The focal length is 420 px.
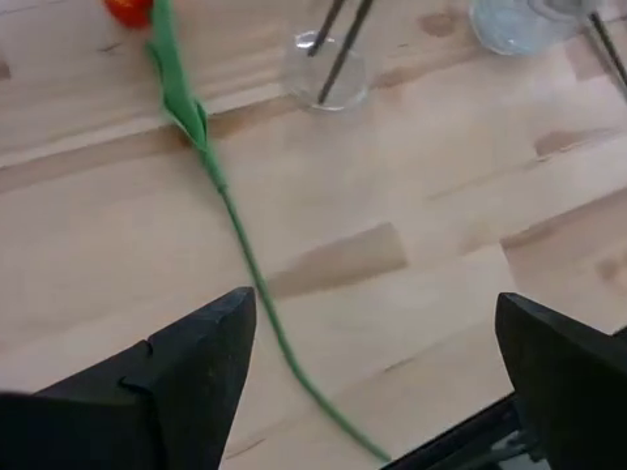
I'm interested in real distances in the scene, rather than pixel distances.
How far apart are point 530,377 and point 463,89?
0.246m

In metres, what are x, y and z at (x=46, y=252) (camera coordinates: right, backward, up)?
(-0.133, -0.221, -0.009)

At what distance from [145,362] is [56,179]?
196mm

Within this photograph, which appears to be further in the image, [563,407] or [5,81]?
[5,81]

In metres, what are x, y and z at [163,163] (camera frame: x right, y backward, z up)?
(-0.081, -0.238, 0.039)

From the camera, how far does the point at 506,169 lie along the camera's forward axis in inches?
11.26

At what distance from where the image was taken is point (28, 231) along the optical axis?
8.67 inches

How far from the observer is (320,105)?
10.30 inches

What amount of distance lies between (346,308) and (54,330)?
0.498 feet

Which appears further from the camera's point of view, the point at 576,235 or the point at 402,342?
the point at 576,235

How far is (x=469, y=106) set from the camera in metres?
0.286

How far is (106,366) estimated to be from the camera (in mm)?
67

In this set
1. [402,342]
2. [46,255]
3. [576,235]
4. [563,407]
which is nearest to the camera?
[563,407]

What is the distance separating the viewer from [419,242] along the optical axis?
26.5 centimetres

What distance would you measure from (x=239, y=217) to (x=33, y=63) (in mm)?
132

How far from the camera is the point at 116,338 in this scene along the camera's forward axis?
8.76 inches

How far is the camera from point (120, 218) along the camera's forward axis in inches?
9.05

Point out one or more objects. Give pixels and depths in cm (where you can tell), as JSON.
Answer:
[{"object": "orange flower", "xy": [205, 144], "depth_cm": 24.1}, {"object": "clear vase", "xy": [320, 72]}, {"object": "wooden tabletop", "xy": [447, 261], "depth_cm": 26.8}]
